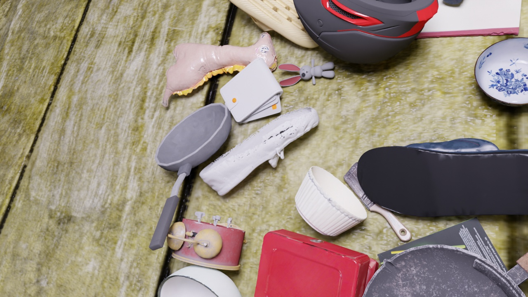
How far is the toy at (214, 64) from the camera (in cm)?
83.8
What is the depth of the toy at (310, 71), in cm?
74.9
